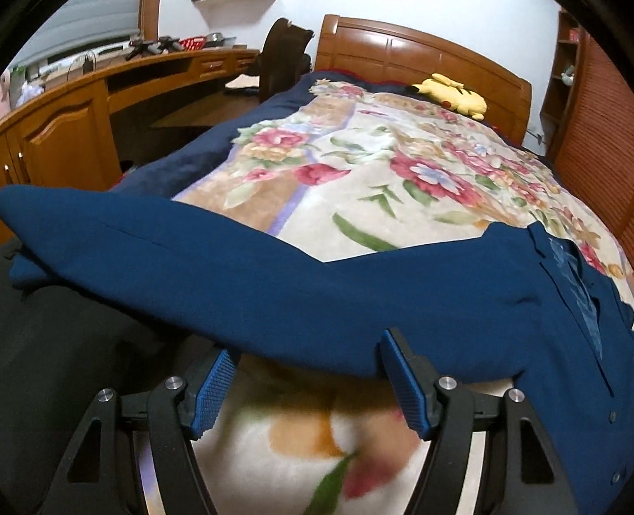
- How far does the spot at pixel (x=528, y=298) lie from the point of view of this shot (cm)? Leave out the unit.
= 19.4
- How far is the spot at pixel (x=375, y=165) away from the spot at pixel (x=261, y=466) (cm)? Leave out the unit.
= 41.2
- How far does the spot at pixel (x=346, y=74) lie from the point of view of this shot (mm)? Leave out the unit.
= 1084
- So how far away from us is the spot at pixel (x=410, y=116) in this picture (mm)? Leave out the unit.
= 864
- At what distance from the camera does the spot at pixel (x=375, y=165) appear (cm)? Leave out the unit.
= 39.2
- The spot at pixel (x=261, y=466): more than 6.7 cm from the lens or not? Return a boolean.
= True
